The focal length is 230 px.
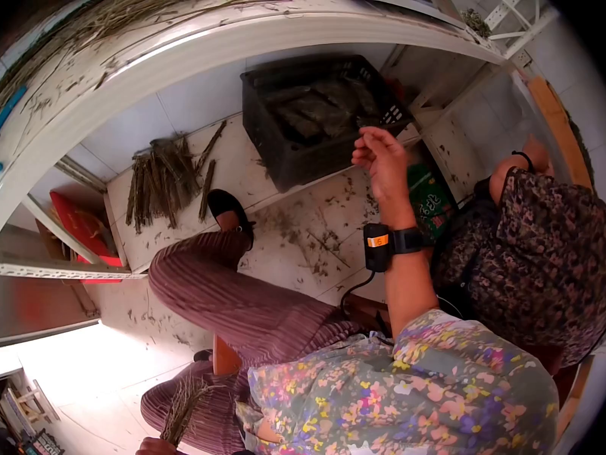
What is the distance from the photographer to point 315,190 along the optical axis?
3.418ft

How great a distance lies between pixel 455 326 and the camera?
0.712 feet

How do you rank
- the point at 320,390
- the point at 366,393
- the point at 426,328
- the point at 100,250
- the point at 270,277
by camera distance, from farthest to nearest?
the point at 270,277 → the point at 100,250 → the point at 426,328 → the point at 320,390 → the point at 366,393

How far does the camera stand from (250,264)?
91.3cm

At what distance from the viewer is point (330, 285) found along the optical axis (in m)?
0.970

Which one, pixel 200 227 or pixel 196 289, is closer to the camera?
pixel 196 289

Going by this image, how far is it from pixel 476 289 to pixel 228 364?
0.558 meters

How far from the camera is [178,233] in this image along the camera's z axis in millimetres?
726

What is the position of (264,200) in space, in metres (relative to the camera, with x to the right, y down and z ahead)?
(-0.136, -0.096, 0.811)

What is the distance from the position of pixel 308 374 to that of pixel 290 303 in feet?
0.393

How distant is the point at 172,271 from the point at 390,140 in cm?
41.3

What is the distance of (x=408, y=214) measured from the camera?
322 mm

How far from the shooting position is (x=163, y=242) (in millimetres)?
704

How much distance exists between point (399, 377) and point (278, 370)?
7.54 inches

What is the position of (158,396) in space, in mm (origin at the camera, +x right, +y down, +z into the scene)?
(-352, 415, 377)

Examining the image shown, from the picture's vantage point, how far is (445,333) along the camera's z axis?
0.213 meters

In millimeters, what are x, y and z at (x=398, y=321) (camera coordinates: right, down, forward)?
(157, 149, 331)

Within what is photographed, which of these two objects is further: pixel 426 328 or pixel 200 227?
pixel 200 227

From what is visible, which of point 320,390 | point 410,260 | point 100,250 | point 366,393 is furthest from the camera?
point 100,250

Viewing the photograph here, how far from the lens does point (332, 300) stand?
0.956 metres

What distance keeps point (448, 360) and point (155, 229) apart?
2.826 feet

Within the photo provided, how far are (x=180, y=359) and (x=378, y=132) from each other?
1.040 meters
